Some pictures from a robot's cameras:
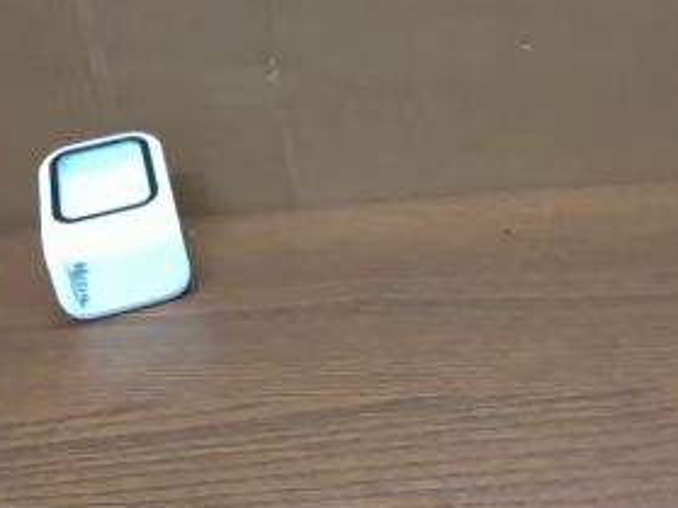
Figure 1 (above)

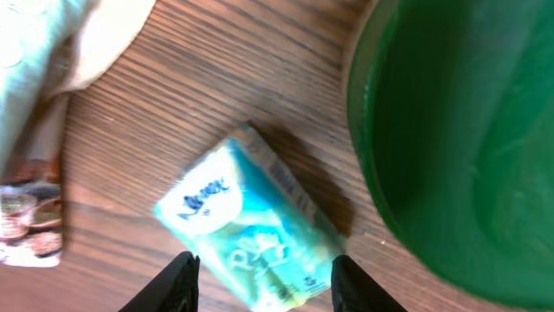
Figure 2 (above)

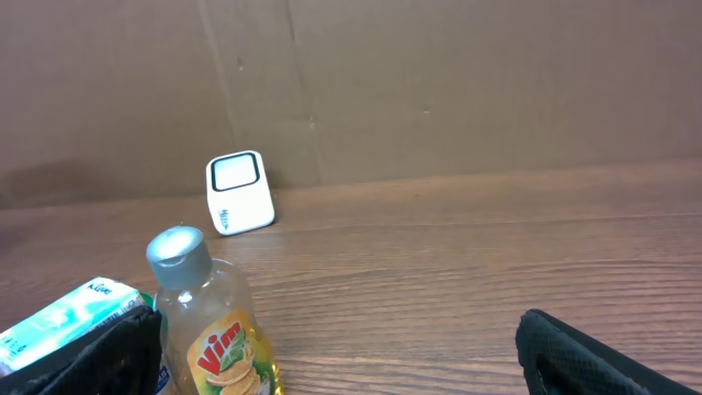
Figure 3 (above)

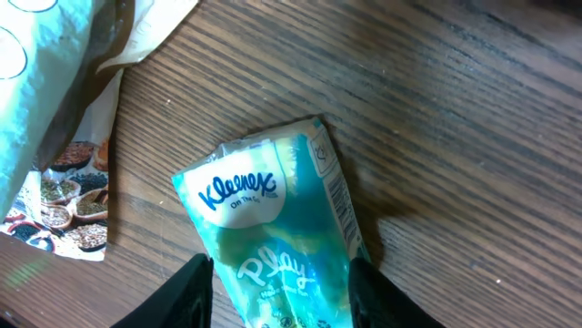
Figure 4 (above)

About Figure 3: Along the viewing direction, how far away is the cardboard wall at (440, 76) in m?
The range from the camera to the cardboard wall at (440, 76) is 0.546 m.
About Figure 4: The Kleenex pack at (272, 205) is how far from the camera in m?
The Kleenex pack at (272, 205) is at a depth of 0.093 m.
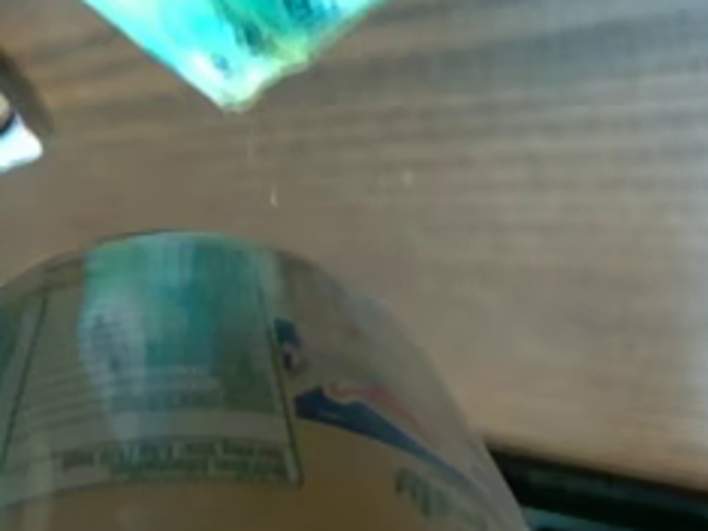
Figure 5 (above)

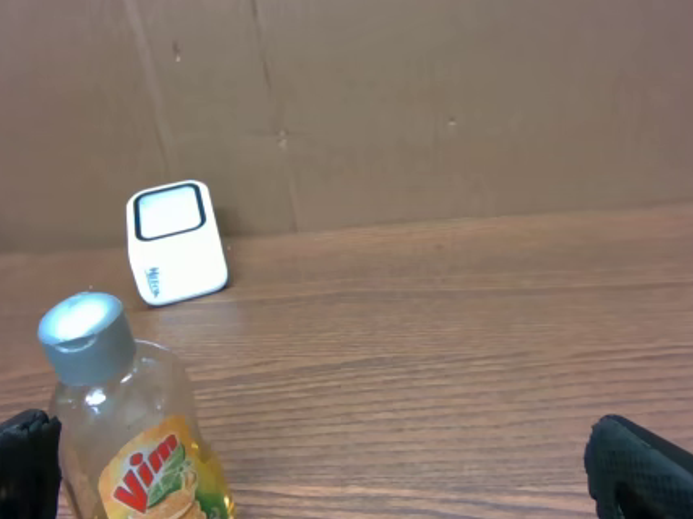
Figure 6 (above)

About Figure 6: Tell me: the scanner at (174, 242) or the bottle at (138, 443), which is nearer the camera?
Between the scanner at (174, 242) and the bottle at (138, 443), the one more in the foreground is the bottle.
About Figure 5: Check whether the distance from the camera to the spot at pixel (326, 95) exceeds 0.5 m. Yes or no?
no
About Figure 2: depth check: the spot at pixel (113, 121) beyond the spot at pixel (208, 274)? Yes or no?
no
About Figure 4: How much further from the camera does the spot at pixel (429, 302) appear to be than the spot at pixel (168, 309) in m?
The distance from the camera to the spot at pixel (429, 302) minus the distance to the spot at pixel (168, 309) comes out to 0.054 m.
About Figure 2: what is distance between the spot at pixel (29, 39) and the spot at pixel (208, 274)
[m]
The actual distance between the spot at pixel (29, 39) and the spot at pixel (208, 274) is close to 0.135 m.
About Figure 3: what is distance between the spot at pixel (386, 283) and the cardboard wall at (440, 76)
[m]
Going straight from the spot at pixel (386, 283) to the cardboard wall at (440, 76) covers 0.337 m.
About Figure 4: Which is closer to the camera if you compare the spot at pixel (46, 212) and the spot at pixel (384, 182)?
Measured from the camera, the closer of the spot at pixel (46, 212) and the spot at pixel (384, 182) is the spot at pixel (384, 182).
